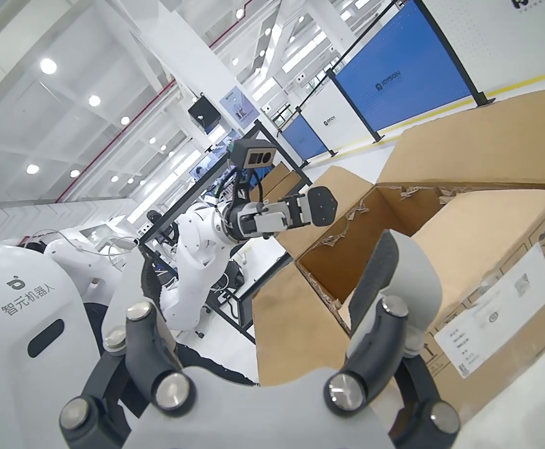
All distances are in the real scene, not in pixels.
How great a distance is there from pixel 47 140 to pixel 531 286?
18.145 feet

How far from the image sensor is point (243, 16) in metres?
4.599

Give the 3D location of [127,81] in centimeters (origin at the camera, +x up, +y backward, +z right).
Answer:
(271.4, -428.9, -276.6)

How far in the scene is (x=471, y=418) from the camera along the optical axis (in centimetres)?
24.3

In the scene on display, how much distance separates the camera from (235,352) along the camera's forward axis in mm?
1564

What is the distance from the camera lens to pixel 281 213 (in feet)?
1.010

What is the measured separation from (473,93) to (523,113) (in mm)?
2430

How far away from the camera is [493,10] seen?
1360 mm

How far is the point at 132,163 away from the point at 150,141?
674mm

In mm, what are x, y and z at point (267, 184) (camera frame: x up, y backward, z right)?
(175, -1099, -25)

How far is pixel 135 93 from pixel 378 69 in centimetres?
455.1

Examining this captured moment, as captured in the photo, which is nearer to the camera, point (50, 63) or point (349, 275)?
point (349, 275)

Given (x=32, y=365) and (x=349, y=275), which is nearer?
(x=32, y=365)

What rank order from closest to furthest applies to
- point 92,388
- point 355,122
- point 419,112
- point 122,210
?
point 92,388 → point 419,112 → point 355,122 → point 122,210

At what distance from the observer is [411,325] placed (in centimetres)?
7.9

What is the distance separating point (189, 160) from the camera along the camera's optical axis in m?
5.481

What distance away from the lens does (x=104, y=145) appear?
4.928m

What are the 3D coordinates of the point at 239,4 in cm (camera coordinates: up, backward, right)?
(424.9, -425.6, -64.0)

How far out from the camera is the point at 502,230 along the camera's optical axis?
0.214 meters

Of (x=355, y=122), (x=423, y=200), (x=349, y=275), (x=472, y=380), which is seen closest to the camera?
(x=472, y=380)

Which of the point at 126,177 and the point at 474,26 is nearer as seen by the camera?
the point at 474,26

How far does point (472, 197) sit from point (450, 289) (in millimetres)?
138

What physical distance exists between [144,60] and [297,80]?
3.309 meters
